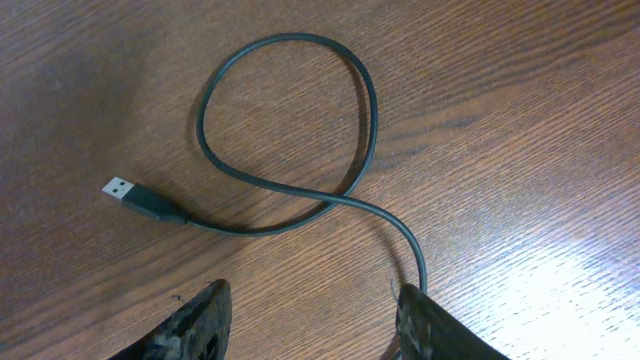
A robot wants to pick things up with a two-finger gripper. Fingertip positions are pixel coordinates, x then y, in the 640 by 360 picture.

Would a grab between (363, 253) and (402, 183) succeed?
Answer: Yes

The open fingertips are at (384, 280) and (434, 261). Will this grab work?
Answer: No

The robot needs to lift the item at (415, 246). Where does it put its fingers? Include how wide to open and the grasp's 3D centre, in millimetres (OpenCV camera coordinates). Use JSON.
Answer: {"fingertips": [[388, 254], [426, 226]], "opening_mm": 27, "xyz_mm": [50, 34, 179]}

